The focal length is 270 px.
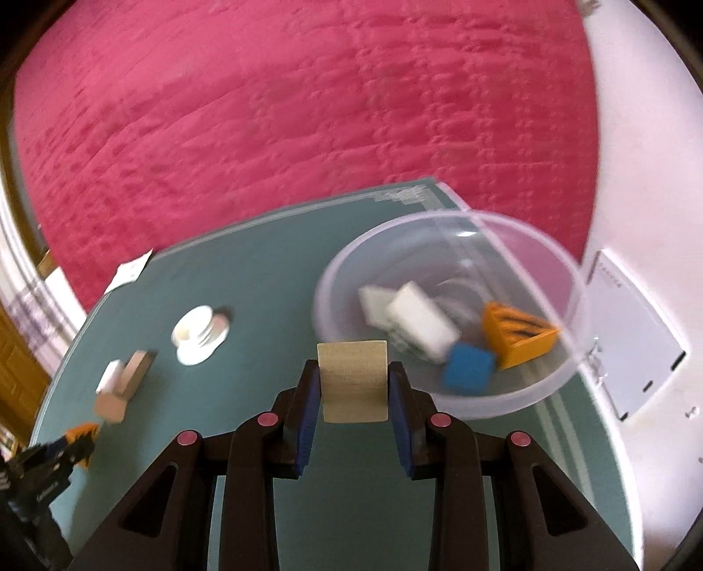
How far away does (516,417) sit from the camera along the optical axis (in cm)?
13.8

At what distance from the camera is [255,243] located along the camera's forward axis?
0.398 metres

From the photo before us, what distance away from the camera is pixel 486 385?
0.520 feet

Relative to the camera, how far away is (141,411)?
19.3 cm

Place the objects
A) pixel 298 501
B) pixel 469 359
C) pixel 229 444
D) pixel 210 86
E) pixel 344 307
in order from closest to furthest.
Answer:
pixel 229 444, pixel 298 501, pixel 469 359, pixel 344 307, pixel 210 86

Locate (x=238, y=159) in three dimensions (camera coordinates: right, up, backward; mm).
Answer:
(-216, 261, -435)

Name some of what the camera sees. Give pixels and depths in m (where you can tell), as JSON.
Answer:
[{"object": "clear plastic bowl", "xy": [549, 387]}, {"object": "blue cube", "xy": [468, 367], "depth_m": 0.161}, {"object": "orange wedge", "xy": [519, 336], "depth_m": 0.147}, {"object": "pale wooden block", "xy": [353, 380], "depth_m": 0.113}]

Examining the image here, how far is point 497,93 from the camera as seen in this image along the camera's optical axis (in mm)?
352

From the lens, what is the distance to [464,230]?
27.1 centimetres

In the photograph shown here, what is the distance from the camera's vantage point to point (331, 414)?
0.115 m

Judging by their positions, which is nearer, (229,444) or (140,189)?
(229,444)

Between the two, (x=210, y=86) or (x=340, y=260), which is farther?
(x=210, y=86)

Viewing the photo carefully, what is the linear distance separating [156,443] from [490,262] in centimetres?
36.4

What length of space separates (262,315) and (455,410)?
0.208 metres

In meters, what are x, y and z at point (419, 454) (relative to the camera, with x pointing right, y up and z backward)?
(0.019, -0.044, -0.066)

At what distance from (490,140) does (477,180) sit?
0.301 ft

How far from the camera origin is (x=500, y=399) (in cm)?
11.8

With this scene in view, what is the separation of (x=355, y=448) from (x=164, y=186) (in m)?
0.598
